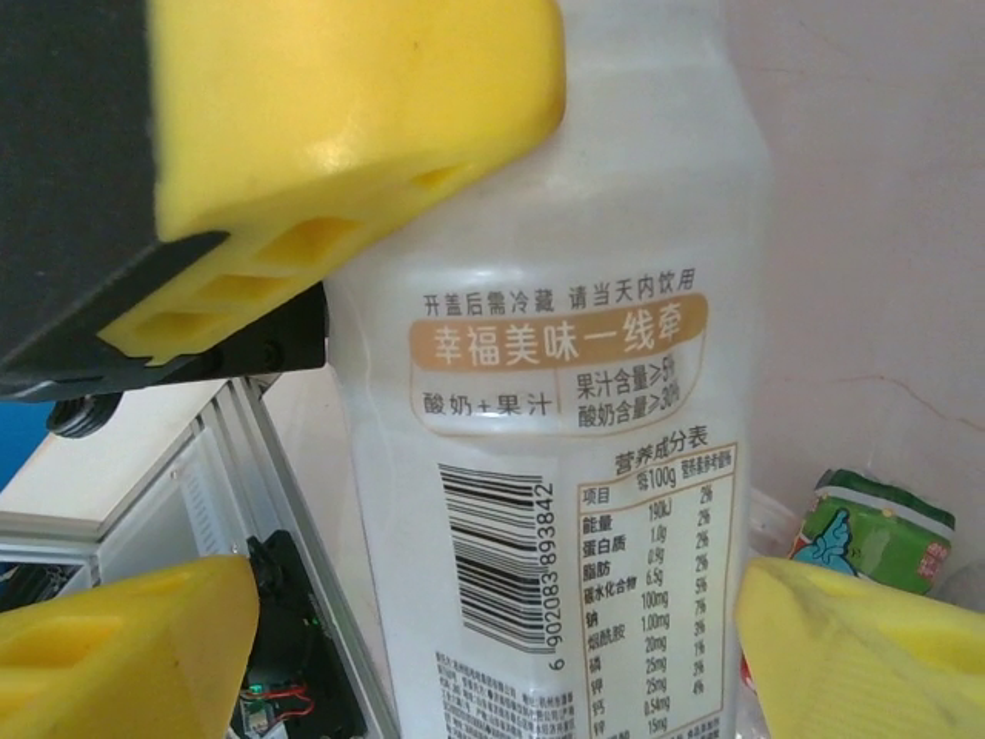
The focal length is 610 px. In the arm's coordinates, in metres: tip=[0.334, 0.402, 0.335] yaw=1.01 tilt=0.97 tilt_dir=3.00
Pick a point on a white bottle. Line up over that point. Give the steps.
White bottle: at (571, 462)
Spot straight below the gripper: (498, 585)
Offset right in the image ≈ 0.021 m
Offset up in the image ≈ 0.013 m
Image right, in the arm's axes = (cos(yaw), sin(yaw)) = (cos(1.01), sin(1.01)) = (0.532, 0.847)
Image up, in the arm's axes = (-sin(yaw), cos(yaw)) = (-0.847, 0.532)
Move = offset right × image right + offset up × image up = 0.021 × (0.532, 0.847) + 0.013 × (-0.847, 0.532) = (0.000, 0.025) m
New position = tip + move = (0.334, 0.402) + (0.000, 0.025) = (0.334, 0.427) m
Length of the move = √(0.000² + 0.025²) = 0.025 m
Lined up to begin with (within 0.02 m)? 0.025 ≥ 0.02, so no
